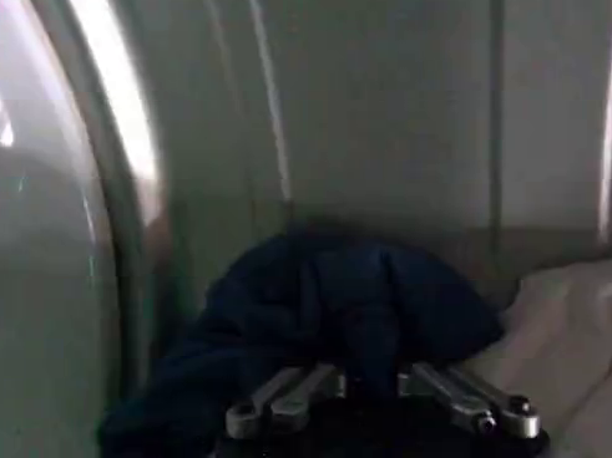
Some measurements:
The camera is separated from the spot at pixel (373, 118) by 178 millimetres.
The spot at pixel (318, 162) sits 189 millimetres from the camera.
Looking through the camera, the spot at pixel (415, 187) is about 185 millimetres away.
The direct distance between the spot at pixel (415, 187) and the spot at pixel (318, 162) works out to 46 millimetres.
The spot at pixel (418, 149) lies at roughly 179 millimetres from the camera.
